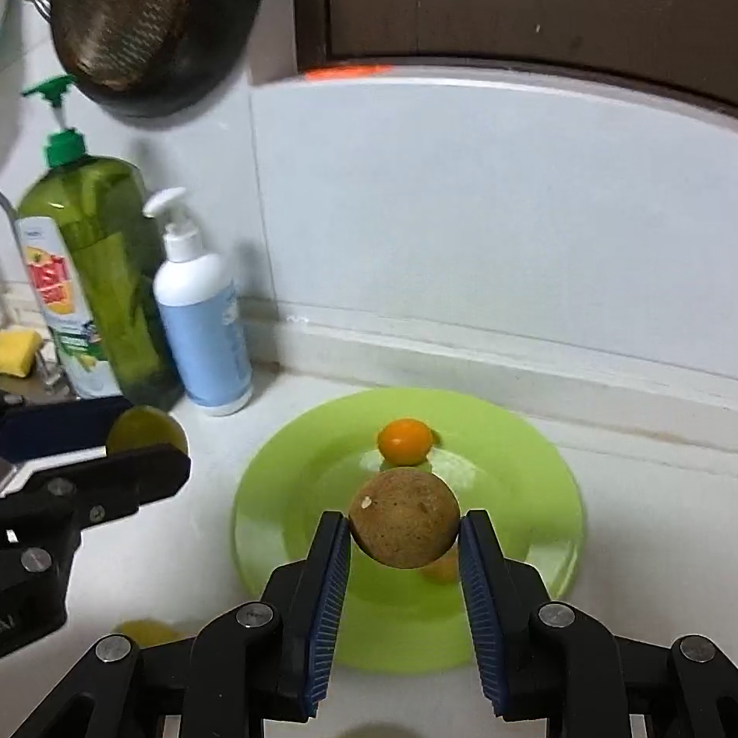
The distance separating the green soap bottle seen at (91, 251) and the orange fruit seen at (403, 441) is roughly 0.260 m.
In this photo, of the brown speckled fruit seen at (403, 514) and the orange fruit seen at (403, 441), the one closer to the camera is the brown speckled fruit.
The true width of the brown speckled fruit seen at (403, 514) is 0.027 m.
